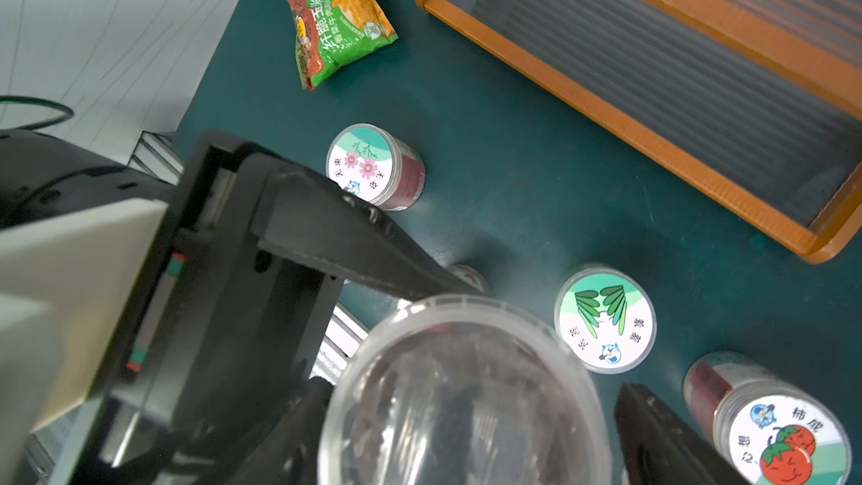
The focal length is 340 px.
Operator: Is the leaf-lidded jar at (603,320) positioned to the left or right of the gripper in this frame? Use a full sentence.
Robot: Relative to the gripper, the leaf-lidded jar at (603,320) is on the right.
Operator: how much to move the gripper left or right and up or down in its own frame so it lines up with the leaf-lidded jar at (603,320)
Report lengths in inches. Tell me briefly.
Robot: Go 4.8 inches right and 4.7 inches down.
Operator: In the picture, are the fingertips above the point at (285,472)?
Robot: Yes.
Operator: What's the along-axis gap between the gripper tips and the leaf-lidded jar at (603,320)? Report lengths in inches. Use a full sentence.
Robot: To be level with the leaf-lidded jar at (603,320), the gripper must still advance 6.5 inches.
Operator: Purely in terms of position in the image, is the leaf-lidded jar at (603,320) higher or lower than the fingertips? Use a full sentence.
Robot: In the image, the leaf-lidded jar at (603,320) appears higher than the fingertips.
